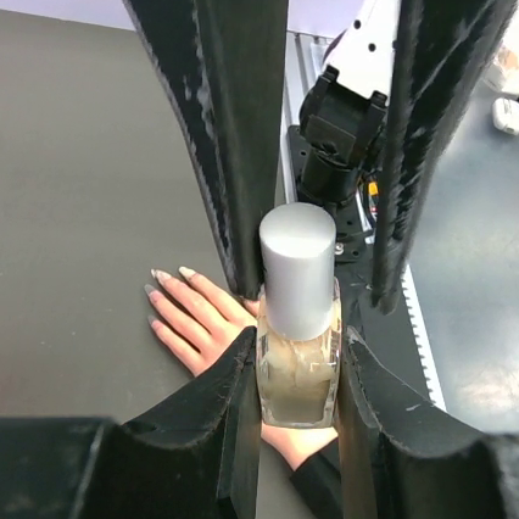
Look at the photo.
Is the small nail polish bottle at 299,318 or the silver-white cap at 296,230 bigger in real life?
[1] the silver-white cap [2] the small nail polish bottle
[2]

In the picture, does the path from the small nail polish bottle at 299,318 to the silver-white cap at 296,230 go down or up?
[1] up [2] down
[1]

